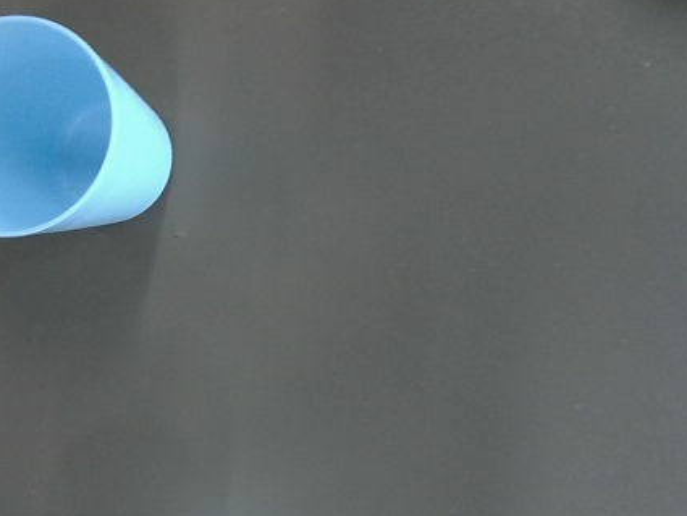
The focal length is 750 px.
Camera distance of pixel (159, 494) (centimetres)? 32.4 centimetres.
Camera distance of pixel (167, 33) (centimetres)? 33.0 centimetres.
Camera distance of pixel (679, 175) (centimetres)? 30.1 centimetres.
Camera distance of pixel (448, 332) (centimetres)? 31.1 centimetres.
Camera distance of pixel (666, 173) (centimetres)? 30.1 centimetres.
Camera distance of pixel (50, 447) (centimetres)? 33.1 centimetres.
